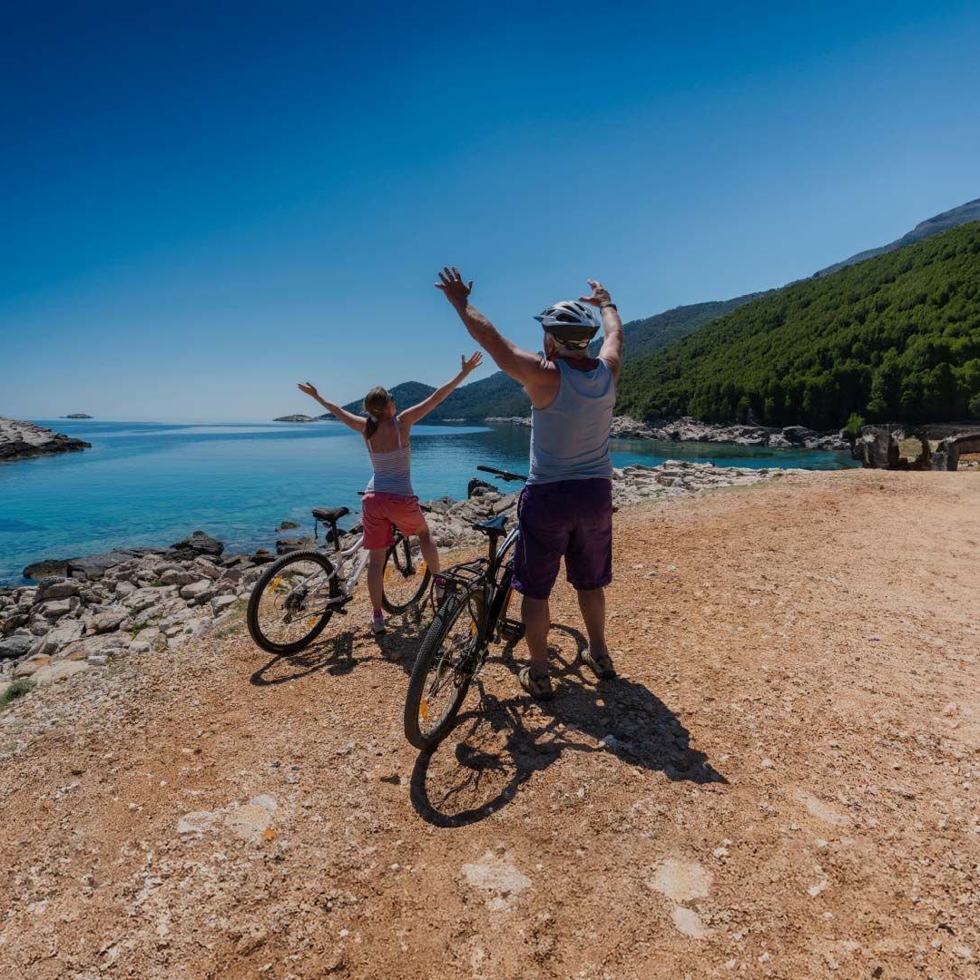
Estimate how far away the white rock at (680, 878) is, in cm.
290.2
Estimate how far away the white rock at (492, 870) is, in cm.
304.1
